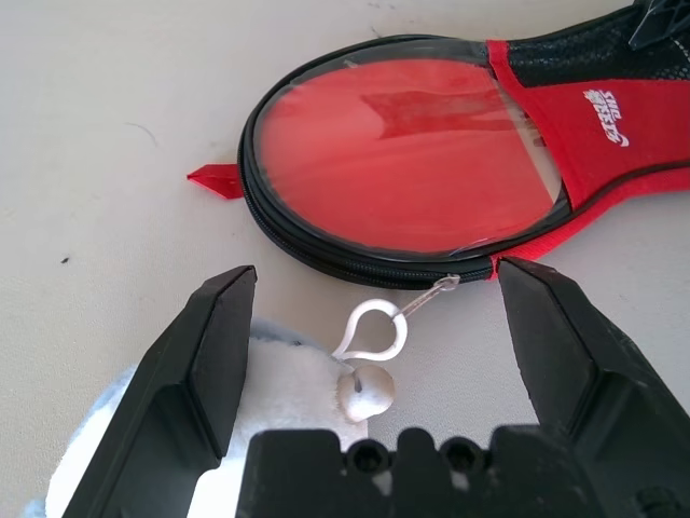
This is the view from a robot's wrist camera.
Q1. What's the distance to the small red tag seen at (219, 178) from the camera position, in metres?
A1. 0.227 metres.

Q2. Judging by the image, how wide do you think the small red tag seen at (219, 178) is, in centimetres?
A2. 2.4 centimetres.

